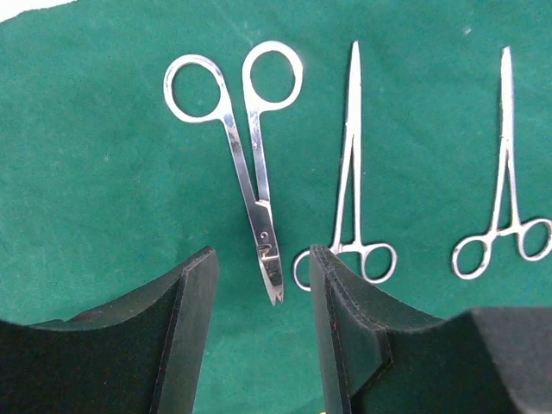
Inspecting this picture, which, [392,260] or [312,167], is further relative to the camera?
[392,260]

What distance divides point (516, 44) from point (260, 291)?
0.590 ft

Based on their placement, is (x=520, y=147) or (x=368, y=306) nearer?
(x=368, y=306)

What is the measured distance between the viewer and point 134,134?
0.498 feet

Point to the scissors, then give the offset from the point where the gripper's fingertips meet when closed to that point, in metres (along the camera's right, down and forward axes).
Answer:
(237, 164), offset (-0.013, -0.041, 0.013)

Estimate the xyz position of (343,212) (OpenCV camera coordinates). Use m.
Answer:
(0.034, 0.001, 0.179)

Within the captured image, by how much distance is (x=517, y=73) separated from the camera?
167mm

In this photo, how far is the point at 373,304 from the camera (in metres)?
0.081

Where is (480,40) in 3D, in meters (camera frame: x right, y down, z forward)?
(0.096, -0.081, 0.159)

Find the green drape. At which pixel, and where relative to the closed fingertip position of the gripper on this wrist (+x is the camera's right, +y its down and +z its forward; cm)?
[87,215], offset (-8.5, -1.7, 1.2)

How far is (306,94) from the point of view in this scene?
0.156 meters

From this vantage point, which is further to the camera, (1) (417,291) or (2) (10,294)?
(1) (417,291)

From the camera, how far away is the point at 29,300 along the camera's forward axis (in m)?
0.172

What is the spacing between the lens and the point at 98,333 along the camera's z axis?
0.167 feet

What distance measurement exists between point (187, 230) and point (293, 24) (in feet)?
0.354

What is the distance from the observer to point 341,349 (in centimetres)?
7.6

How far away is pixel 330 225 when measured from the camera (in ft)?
0.596

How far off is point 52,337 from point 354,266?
0.167 metres
